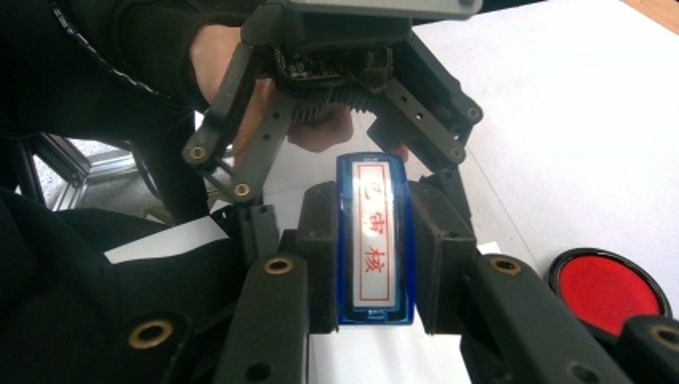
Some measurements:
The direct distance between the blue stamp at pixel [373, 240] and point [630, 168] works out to 32 centimeters.
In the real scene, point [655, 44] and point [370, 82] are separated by 45 centimeters, point to point.
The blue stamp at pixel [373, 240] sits 9 centimeters from the camera.
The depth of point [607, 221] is 27 centimeters.
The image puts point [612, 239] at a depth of 26 centimeters.
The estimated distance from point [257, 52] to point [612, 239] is 28 centimeters.
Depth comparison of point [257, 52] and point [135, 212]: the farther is point [135, 212].
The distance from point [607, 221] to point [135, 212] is 141 centimeters.
